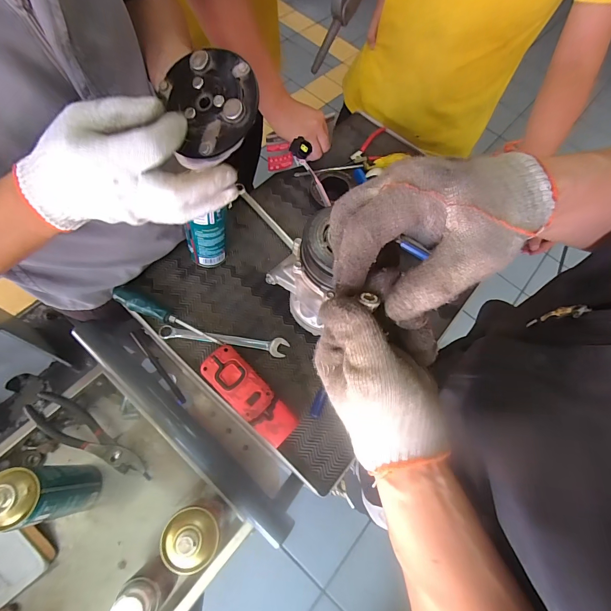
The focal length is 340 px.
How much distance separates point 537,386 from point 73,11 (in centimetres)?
50.3

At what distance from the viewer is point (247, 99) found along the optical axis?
0.993 feet

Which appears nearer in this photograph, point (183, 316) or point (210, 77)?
point (210, 77)

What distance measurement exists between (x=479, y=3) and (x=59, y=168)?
29.86 inches

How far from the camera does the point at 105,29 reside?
340mm

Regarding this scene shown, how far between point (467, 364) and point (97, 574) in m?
0.571

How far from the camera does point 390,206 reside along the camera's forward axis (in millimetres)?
207

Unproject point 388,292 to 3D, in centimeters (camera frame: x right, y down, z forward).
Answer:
(5.6, -0.9, 23.1)

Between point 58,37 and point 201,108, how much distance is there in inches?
5.04

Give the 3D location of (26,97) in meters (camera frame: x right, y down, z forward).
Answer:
(-0.243, -0.181, 0.296)

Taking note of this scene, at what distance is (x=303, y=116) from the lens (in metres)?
0.620

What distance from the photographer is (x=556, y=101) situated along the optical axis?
0.640 m

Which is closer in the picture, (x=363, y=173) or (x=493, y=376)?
(x=493, y=376)

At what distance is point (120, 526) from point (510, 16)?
1.068 m

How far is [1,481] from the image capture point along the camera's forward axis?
0.379 meters

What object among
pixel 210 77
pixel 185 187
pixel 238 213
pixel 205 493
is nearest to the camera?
pixel 185 187

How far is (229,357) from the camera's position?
19.78 inches

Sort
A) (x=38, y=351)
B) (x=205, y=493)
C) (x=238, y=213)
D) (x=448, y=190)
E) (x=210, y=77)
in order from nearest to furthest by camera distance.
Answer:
(x=448, y=190)
(x=210, y=77)
(x=205, y=493)
(x=238, y=213)
(x=38, y=351)

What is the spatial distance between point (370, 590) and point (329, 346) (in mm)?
1231

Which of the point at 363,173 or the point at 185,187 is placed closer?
the point at 185,187

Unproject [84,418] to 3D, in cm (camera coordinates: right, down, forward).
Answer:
(-33.7, 17.2, 51.8)

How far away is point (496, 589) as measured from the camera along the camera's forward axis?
0.223 metres

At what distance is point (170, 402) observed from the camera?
53.1 cm
